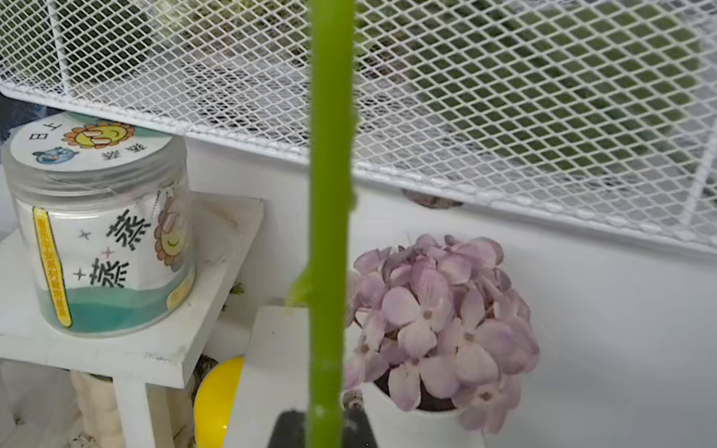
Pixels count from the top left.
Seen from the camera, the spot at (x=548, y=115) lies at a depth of 7.0 inches.
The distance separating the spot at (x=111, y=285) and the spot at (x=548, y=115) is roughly 8.1 inches.
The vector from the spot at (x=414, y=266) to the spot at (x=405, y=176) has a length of 2.4 inches.
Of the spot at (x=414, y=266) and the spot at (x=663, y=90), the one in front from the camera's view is the spot at (x=663, y=90).
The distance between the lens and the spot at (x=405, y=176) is 7.9 inches.
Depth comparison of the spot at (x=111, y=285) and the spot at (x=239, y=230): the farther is the spot at (x=239, y=230).
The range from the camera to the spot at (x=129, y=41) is 8.5 inches.
